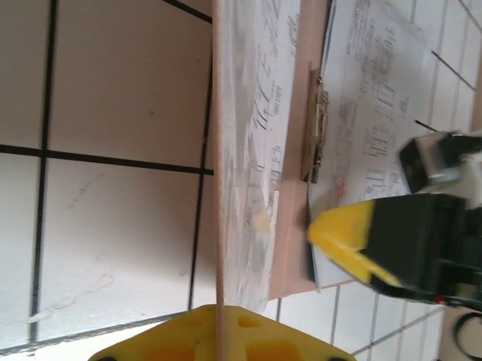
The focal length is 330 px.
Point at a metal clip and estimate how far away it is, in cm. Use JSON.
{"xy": [319, 98], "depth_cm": 29.9}
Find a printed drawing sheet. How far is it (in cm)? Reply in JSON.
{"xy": [376, 58], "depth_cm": 35.9}
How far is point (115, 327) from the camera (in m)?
0.197
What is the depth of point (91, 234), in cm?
18.3
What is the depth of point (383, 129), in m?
0.385
